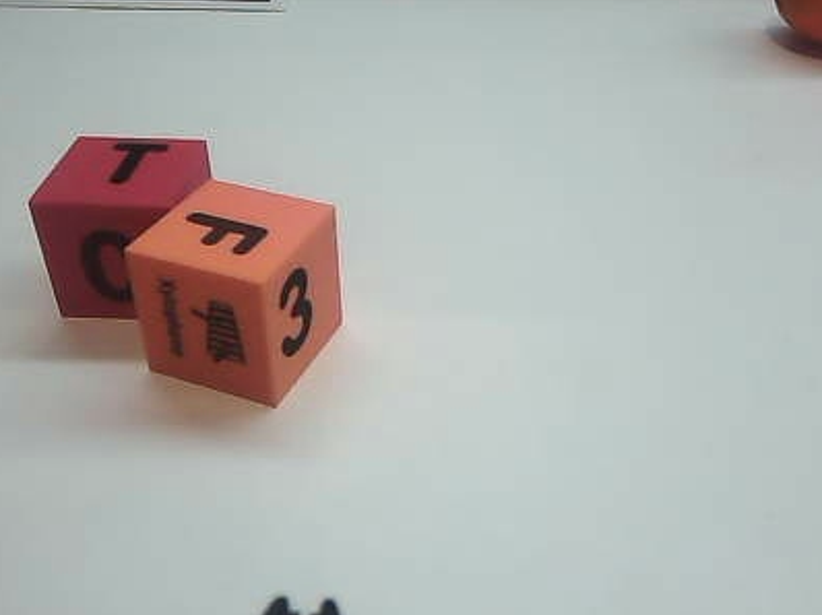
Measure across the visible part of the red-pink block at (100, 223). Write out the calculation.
Actual size: about 6.9 cm
Edge pixels: (58, 300), (147, 139)
Size in the image = sqrt((147 - 58)^2 + (300 - 139)^2) = 184 px
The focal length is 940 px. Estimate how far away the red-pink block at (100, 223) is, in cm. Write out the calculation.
Depth = focal length * actual size / size in the image = 940 * 6.9 / 184 = 35.2 cm
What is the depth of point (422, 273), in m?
0.37
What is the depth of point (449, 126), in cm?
47.8
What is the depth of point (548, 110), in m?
0.49
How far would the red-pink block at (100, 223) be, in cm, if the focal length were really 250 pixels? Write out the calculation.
Depth = focal length * actual size / size in the image = 250 * 6.9 / 184 = 9.4 cm
